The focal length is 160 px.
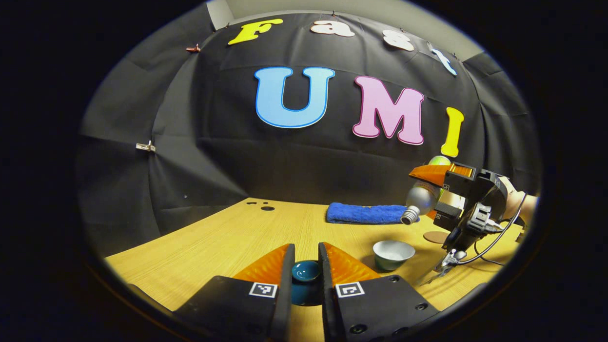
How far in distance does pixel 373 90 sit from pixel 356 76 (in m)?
0.105

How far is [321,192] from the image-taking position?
0.658 m

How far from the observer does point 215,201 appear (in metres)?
0.653

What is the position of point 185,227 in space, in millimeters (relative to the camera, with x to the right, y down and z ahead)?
(-307, 164, 283)

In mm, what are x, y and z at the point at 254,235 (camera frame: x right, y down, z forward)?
(-119, 177, 328)

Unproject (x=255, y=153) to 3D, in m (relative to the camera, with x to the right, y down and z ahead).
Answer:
(-0.204, -0.082, 0.625)

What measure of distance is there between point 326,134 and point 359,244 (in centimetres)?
46.2

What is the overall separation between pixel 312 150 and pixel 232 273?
541 mm

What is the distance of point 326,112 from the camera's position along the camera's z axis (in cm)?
57.5

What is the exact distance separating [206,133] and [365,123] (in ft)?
2.306

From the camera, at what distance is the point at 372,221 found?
45.4cm

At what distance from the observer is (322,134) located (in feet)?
1.954

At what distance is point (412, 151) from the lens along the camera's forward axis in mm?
586

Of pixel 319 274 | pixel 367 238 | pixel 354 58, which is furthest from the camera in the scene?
pixel 354 58

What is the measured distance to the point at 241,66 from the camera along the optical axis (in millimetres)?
521

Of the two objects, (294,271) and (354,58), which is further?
(354,58)

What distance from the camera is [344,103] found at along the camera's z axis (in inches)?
22.22

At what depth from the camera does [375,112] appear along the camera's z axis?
56.2 centimetres

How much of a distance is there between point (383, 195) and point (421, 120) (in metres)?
0.462

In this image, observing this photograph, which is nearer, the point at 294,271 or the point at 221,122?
the point at 294,271

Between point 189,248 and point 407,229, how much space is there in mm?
582

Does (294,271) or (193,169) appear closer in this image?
(294,271)

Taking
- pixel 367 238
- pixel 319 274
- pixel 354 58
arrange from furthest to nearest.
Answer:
pixel 354 58, pixel 367 238, pixel 319 274
